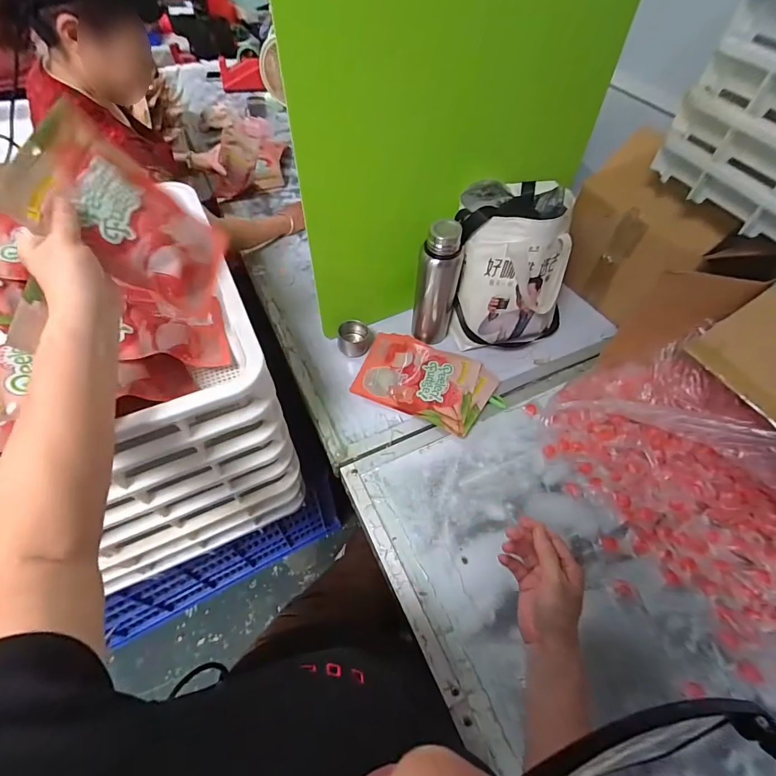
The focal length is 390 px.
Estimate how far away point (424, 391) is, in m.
0.757
